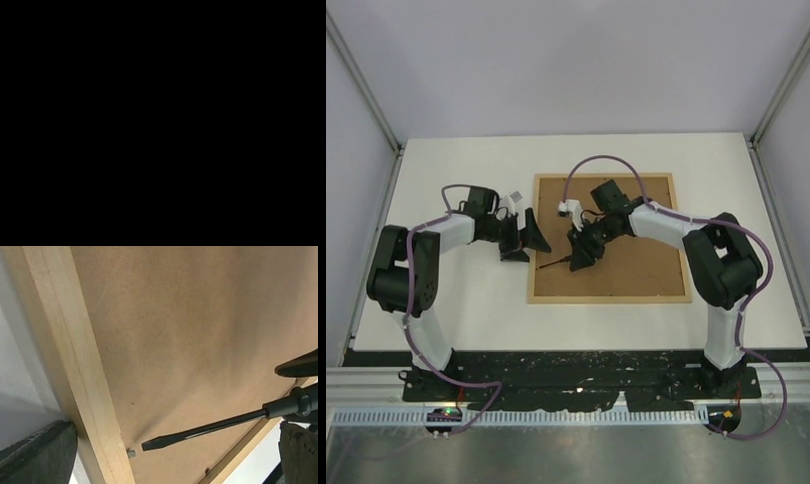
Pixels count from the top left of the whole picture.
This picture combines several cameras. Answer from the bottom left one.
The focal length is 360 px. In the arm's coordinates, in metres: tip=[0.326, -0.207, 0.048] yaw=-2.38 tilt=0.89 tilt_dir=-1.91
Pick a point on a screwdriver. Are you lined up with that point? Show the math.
Screwdriver: at (255, 415)
Where the gripper would land if it went straight down: (130, 403)
Error right in the picture ≈ 0.050 m
Error up in the picture ≈ -0.014 m
Picture right, in the arm's axes = (cos(yaw), sin(yaw)) = (cos(-2.38), sin(-2.38)) = (-0.724, -0.690)
Picture up, in the arm's axes = (-sin(yaw), cos(yaw)) = (0.690, -0.724)
Move = error right × picture right + error up × picture up = 0.050 × (-0.724, -0.690) + (-0.014) × (0.690, -0.724) = (-0.046, -0.024) m
New position = tip + move = (0.326, -0.207) + (-0.046, -0.024) = (0.280, -0.231) m
Length of the move = √((-0.046)² + (-0.024)²) = 0.052 m
Lined up (within 0.02 m)? 0.052 ≥ 0.02, so no
